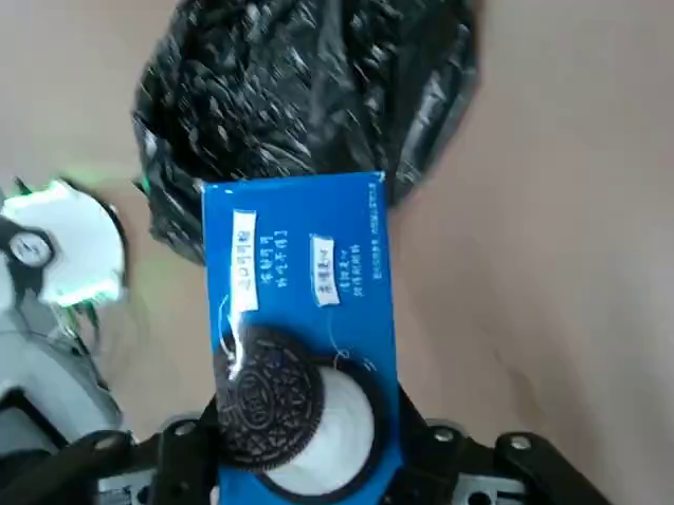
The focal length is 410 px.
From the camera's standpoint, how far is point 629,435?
1.224 ft

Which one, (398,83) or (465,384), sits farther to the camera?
(465,384)

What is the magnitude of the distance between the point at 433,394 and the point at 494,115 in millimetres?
294

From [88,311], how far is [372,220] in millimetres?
617

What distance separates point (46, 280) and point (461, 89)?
0.52 metres

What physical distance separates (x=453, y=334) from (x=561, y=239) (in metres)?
0.14

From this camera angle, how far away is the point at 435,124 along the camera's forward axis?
13.17 inches

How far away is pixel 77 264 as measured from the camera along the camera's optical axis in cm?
54.2

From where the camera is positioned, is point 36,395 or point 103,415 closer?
point 103,415

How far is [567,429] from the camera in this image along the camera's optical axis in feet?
1.30

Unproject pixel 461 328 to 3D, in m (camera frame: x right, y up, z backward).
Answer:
(0.126, -0.077, -0.413)

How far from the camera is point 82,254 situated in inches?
21.62

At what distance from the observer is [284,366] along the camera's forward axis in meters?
0.10

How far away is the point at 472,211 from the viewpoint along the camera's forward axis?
0.37 meters

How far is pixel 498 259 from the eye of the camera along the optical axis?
0.38 meters

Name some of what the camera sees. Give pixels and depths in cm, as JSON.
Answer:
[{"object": "blue packet", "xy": [304, 335], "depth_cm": 10.7}]

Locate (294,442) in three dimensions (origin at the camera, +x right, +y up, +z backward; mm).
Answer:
(-11, -48, -102)

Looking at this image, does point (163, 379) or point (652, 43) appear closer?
point (652, 43)
